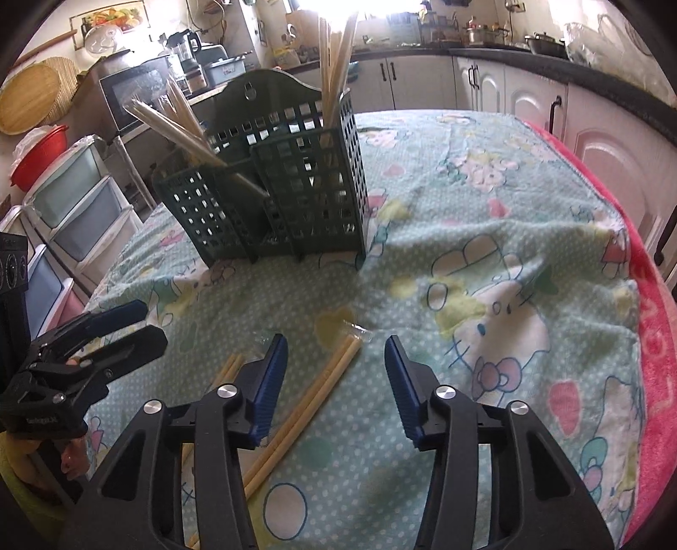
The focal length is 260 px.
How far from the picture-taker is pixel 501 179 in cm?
24.3

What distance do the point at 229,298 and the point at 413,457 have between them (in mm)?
185

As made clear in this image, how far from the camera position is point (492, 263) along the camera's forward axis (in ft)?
0.548

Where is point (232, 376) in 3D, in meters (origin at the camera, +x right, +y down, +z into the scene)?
(-0.071, 0.068, 0.160)

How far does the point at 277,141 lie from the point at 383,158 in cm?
21.6

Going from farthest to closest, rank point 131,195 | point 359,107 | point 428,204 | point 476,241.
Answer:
point 359,107 → point 131,195 → point 428,204 → point 476,241

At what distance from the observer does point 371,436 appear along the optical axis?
11.8cm

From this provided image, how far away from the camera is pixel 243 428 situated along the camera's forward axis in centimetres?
6.3

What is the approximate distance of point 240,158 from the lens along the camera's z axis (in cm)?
20.6

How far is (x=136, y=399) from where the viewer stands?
0.157 m

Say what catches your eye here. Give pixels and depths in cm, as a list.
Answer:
- desk cloth [487, 203]: 21.9 cm

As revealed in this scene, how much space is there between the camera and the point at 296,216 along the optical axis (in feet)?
0.645

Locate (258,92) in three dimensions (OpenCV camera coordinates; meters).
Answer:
(-0.068, -0.164, 0.178)

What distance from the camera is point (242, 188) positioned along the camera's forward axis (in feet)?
0.600

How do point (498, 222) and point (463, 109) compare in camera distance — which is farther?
point (463, 109)

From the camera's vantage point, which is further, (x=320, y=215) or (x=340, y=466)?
(x=320, y=215)

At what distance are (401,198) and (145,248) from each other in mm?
380

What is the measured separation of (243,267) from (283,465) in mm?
177
